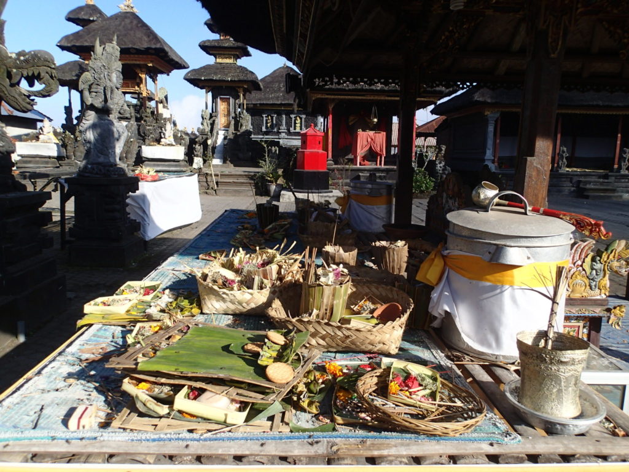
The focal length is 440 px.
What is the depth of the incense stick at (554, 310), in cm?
209.2
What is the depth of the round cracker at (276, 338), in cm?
246.3
